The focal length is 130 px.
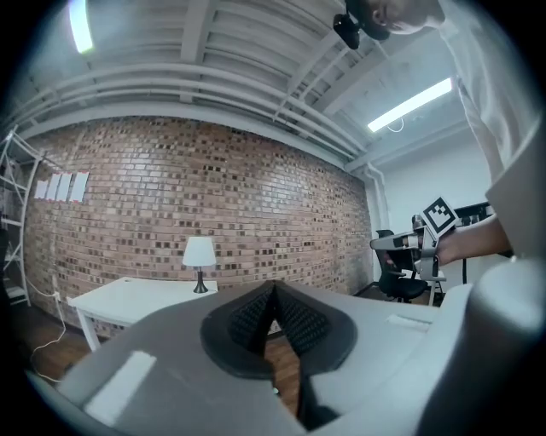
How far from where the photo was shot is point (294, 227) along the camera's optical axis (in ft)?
4.808

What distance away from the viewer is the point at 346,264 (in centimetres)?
183.4

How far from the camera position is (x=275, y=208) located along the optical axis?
1.388 metres

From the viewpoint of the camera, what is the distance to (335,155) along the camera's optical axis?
222.9 cm

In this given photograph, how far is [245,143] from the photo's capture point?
4.437 feet

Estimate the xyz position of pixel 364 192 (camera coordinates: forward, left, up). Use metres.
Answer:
(2.592, -2.146, 0.571)

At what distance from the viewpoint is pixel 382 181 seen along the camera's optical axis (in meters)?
2.057

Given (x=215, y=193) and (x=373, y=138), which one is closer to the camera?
(x=215, y=193)

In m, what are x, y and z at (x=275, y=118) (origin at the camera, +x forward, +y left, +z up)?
(1.352, -0.035, 1.213)

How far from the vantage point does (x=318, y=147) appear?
200.1cm

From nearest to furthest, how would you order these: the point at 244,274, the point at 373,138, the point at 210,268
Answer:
the point at 210,268
the point at 244,274
the point at 373,138

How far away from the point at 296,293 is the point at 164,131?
5.596ft

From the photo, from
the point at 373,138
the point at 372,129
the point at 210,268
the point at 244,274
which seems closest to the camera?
the point at 210,268

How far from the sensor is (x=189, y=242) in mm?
715

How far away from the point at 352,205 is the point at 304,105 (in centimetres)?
186.7

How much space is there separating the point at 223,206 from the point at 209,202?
12.9 cm

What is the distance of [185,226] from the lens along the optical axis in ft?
3.153

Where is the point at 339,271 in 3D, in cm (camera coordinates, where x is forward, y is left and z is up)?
(172.0, -100.1, -81.0)

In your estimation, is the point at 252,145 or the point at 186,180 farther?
the point at 252,145

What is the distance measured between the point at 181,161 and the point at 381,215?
324.0cm

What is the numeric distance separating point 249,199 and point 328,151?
1856 millimetres

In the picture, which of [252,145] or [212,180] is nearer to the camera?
[212,180]

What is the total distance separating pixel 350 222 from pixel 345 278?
36.95 inches
